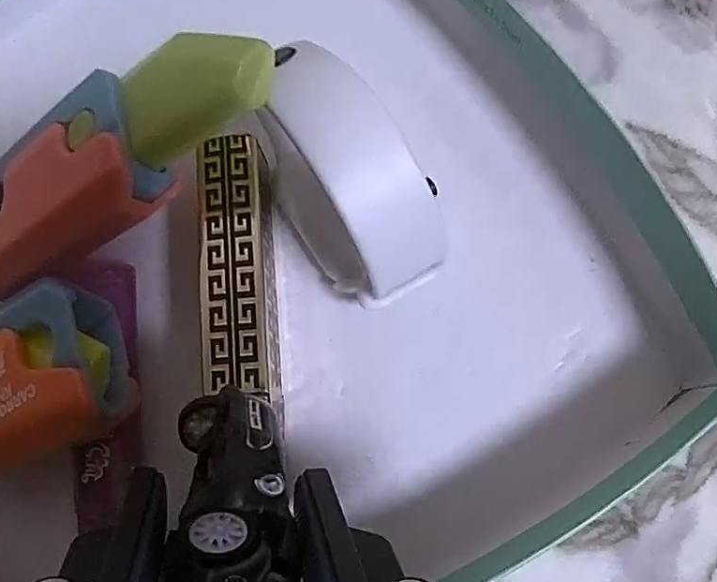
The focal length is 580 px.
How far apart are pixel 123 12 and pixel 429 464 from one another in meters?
0.173

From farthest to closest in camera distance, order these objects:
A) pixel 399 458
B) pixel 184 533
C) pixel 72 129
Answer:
pixel 399 458 → pixel 72 129 → pixel 184 533

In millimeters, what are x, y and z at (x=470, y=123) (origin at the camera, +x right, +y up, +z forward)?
(33, 47, 158)

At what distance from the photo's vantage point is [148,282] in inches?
5.84

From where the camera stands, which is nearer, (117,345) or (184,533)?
(184,533)

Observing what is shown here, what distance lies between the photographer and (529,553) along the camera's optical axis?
10.6 cm

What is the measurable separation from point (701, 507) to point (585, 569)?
1.57 inches

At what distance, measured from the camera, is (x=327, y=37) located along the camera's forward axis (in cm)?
16.6

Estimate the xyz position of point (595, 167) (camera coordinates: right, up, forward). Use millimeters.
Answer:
(63, 32, 140)

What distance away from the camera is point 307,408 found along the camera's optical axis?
140 mm

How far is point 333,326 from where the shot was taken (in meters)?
0.145

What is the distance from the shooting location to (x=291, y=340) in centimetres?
14.4

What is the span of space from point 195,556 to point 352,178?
74mm

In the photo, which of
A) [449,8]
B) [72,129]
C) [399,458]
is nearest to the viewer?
[72,129]

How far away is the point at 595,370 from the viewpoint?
0.142 metres

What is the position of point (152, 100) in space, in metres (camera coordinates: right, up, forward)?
(-0.041, 0.041, 0.110)

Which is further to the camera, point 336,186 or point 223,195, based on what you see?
point 223,195

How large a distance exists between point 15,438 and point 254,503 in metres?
0.060

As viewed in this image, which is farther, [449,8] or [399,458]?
[449,8]

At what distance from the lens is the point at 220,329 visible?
0.407 ft

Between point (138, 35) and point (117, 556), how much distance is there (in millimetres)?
161

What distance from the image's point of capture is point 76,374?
0.106m
